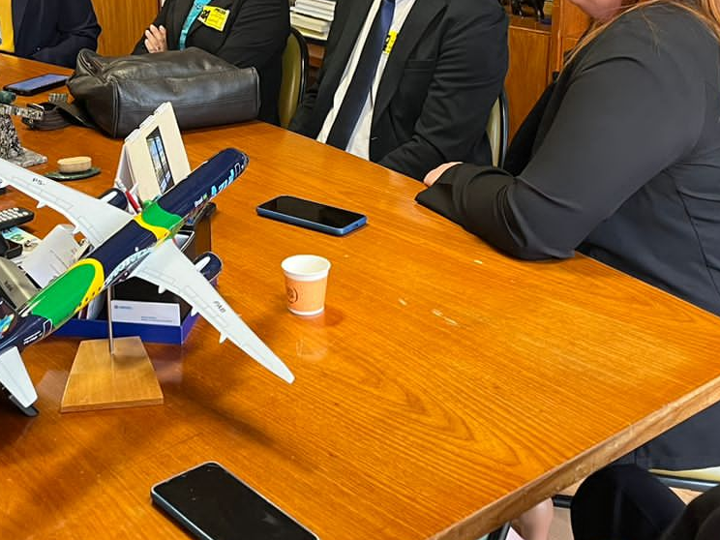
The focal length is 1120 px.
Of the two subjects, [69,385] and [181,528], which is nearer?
[181,528]

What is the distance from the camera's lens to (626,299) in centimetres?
157

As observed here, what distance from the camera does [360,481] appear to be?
114cm

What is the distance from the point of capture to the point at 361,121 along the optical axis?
8.72ft

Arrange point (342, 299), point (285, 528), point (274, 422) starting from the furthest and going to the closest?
point (342, 299)
point (274, 422)
point (285, 528)

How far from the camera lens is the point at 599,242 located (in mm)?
1799

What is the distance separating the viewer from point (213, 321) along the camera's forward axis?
120 cm

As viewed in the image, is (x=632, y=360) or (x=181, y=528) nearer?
(x=181, y=528)

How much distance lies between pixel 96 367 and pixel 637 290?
2.46 feet

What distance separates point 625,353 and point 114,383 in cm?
62

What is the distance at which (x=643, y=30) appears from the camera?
5.55 feet

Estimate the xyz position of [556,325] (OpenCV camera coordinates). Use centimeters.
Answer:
(25, 7, 148)

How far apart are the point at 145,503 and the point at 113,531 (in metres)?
0.05

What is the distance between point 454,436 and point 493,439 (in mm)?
40

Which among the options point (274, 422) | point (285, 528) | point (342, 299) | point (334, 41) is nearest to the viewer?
point (285, 528)

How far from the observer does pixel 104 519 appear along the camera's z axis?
1062mm

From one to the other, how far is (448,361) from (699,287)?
57cm

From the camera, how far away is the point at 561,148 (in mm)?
1635

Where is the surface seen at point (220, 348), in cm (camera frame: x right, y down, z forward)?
(-17, 10, 139)

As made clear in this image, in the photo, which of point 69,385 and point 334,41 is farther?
point 334,41

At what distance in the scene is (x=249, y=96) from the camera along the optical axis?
7.63ft

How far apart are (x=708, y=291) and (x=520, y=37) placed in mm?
1958

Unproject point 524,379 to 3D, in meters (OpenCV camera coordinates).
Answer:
(0.19, 0.12, 1.34)
